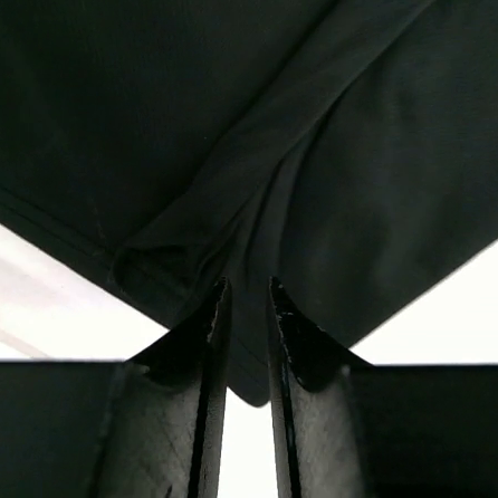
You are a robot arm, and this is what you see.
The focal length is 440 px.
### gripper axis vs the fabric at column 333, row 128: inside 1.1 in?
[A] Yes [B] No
B

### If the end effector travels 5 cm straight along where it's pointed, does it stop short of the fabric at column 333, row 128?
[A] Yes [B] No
B

